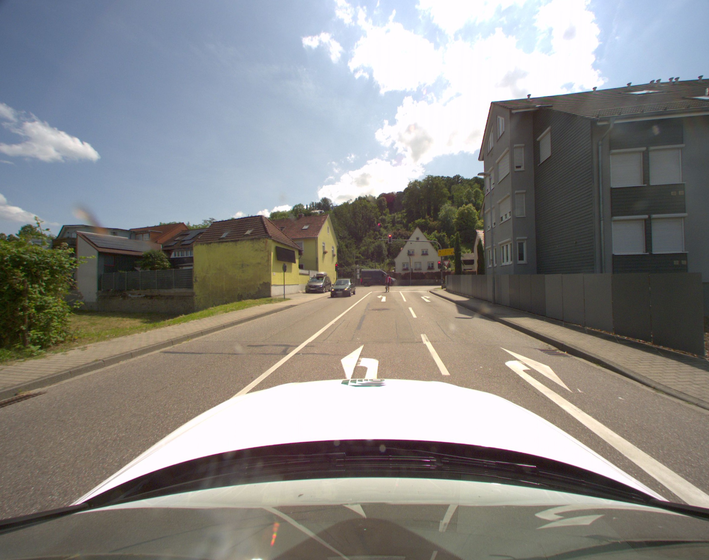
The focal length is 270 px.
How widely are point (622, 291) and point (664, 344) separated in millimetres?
1329

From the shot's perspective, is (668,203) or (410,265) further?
(410,265)

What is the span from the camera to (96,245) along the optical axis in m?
30.2

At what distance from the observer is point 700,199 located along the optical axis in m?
10.1

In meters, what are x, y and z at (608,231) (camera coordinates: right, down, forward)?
(9.89, -1.85, 10.52)

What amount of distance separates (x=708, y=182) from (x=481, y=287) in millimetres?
9086

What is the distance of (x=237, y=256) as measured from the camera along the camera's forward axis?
69.6 ft

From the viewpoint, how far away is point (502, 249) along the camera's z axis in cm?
1696

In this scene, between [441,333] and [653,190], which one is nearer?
[441,333]

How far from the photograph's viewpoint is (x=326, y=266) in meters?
33.9

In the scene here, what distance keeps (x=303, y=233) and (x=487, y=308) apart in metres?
24.7

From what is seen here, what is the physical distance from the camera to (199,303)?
23.2 m

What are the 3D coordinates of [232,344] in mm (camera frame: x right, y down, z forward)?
(-3052, 1558, 6365)

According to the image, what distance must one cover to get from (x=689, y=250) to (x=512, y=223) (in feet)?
22.1

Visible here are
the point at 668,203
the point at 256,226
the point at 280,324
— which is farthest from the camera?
the point at 256,226

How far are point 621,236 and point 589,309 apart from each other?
6018 mm

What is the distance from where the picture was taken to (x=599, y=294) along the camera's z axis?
666 centimetres

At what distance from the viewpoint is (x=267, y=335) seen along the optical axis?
720 centimetres

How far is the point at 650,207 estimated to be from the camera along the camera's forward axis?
10.3m

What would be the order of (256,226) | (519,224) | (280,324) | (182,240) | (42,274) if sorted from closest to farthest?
(42,274)
(280,324)
(519,224)
(256,226)
(182,240)

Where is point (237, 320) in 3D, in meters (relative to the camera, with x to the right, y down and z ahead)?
(-4.26, 1.45, 9.22)

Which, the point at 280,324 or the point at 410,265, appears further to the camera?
the point at 410,265

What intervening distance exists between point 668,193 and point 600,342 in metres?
9.26
